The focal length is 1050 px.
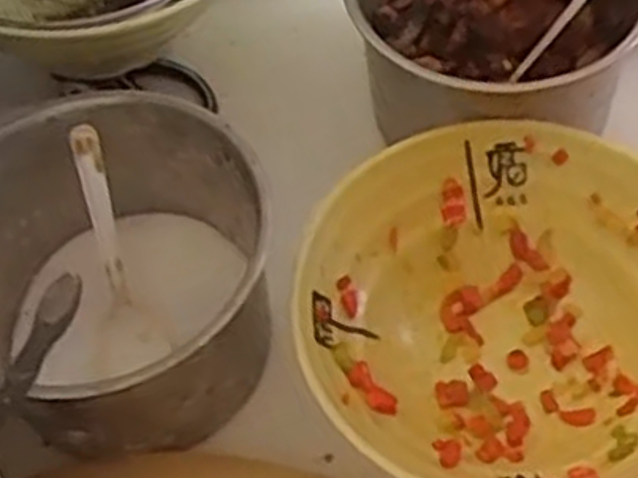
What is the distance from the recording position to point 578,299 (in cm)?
51.1

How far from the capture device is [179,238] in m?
0.553

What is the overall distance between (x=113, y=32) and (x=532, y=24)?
0.223 meters

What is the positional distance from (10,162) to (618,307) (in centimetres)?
29.9

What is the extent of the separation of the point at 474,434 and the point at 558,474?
0.152 ft

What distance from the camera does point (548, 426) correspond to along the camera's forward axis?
18.86 inches

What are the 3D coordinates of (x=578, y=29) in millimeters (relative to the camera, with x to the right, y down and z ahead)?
(139, -112, 553)

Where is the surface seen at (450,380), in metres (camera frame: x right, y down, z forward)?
(0.062, 0.067, 0.499)

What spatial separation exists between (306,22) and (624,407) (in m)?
0.337

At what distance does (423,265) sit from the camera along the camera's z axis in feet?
1.709

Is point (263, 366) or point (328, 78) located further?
point (328, 78)

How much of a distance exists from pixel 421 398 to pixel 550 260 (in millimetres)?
96

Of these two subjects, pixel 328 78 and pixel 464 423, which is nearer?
pixel 464 423

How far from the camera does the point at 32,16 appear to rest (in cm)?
62.8

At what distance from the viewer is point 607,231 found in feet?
1.661

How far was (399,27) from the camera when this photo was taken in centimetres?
57.6

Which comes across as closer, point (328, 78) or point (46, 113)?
point (46, 113)

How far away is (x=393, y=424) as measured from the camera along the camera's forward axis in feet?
1.524

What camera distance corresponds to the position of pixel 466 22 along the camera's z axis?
562mm

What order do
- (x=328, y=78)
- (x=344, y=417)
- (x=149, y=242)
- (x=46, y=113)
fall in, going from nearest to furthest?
(x=344, y=417) < (x=46, y=113) < (x=149, y=242) < (x=328, y=78)

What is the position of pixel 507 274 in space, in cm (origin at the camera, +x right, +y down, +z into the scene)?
(9.4, 1.8, 52.2)

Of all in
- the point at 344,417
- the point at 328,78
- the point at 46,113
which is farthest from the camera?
the point at 328,78

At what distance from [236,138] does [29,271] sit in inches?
5.70
